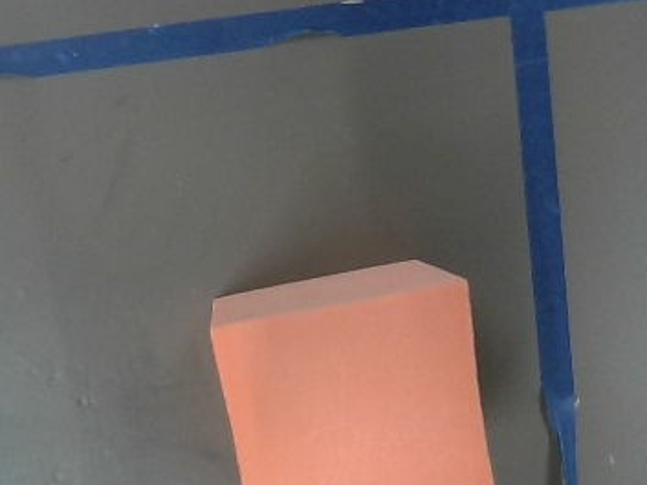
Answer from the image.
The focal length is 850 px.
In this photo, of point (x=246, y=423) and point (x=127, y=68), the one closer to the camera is point (x=246, y=423).
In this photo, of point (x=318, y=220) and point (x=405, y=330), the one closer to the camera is point (x=405, y=330).
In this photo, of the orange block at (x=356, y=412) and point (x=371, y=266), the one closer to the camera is the orange block at (x=356, y=412).
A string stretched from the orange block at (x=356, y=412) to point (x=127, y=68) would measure 11.9cm.
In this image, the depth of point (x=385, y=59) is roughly 25.2cm.
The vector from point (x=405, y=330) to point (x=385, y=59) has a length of 8.9cm.
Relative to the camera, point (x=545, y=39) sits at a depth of 25.6cm.
